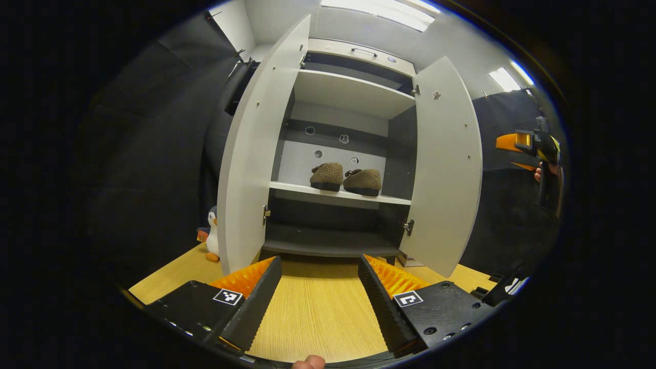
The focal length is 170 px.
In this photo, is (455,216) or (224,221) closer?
(224,221)

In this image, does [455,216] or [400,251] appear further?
[400,251]

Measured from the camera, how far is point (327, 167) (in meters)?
0.407

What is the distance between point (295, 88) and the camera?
1.687ft

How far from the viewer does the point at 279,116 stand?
374 millimetres

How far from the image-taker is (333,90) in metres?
0.507

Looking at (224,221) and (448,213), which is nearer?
(224,221)

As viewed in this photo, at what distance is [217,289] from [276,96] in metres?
0.373

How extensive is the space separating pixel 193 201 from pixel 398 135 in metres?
1.069

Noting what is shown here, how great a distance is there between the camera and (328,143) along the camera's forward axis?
0.676 m

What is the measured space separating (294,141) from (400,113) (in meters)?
0.475

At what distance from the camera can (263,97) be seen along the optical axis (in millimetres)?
220

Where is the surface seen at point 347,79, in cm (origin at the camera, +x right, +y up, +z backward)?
(6.6, 40.1, -43.0)

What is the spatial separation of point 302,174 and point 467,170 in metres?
0.595

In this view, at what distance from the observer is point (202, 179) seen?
28.57 inches

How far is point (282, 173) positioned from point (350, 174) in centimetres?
31.0

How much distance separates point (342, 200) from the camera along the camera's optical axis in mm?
683

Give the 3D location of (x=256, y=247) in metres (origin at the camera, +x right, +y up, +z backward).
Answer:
(-0.172, -0.167, -0.348)

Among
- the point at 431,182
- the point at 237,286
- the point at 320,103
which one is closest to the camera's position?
the point at 237,286

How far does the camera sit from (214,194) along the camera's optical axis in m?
0.759

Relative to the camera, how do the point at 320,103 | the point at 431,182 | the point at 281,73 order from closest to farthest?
the point at 281,73 → the point at 431,182 → the point at 320,103

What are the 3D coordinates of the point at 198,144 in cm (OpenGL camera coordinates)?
(-66.2, 24.5, -62.1)

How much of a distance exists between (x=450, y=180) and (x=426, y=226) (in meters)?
0.163
